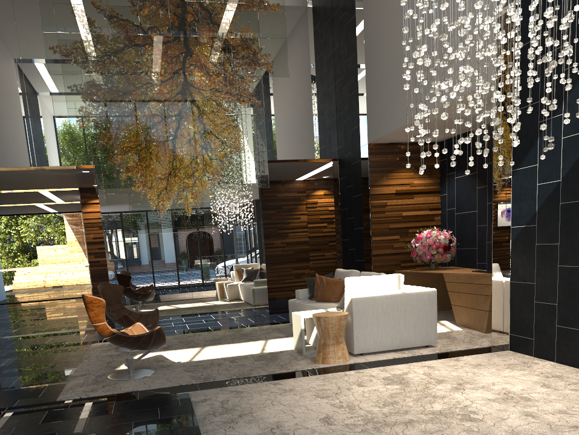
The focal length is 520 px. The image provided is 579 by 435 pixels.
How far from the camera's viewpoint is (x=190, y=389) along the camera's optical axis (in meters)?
4.67

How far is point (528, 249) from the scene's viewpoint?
5.26 meters

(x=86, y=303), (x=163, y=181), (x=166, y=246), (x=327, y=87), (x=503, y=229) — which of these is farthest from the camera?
(x=327, y=87)

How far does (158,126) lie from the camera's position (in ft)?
28.1

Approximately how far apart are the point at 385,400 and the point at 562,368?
185cm

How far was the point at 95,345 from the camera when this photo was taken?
747 centimetres

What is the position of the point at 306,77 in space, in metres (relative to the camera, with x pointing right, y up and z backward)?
(0.29, 2.42, -10.22)

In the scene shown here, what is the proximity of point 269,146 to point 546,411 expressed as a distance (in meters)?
7.30

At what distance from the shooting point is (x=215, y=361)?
5799mm

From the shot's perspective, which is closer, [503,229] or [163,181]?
[503,229]

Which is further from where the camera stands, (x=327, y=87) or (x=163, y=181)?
(x=327, y=87)

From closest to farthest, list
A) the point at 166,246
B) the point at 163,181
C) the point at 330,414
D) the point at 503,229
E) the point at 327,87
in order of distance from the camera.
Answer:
the point at 330,414 < the point at 503,229 < the point at 163,181 < the point at 166,246 < the point at 327,87

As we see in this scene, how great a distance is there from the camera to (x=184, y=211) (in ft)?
28.1

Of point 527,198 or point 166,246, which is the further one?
point 166,246

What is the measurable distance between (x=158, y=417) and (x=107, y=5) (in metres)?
6.68

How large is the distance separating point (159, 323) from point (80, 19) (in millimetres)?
4776

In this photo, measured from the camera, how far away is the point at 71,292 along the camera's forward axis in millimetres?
17290

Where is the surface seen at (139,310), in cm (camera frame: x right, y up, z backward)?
(-267, -161, -913)

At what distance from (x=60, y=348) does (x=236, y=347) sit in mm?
2858

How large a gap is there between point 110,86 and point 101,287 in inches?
123

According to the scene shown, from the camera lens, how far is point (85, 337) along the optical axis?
8373mm

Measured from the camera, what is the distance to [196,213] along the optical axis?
8613mm

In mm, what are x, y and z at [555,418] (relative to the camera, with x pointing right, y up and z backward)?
(1790, -1325, -3315)
